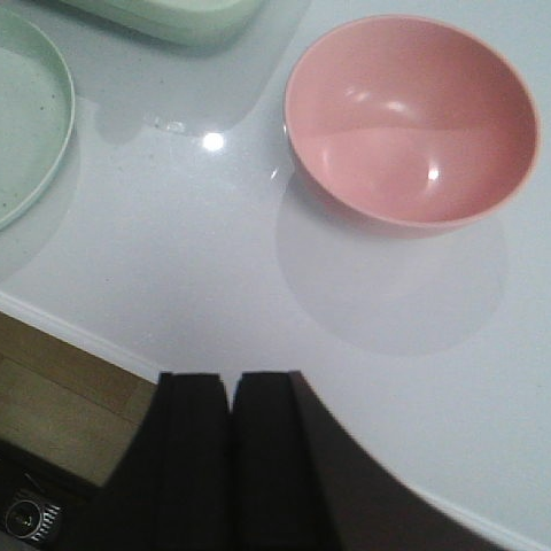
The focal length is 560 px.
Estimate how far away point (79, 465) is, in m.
1.013
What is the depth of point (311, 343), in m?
0.314
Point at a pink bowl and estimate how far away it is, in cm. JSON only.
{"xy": [411, 121], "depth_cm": 35.5}
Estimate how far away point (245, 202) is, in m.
0.346
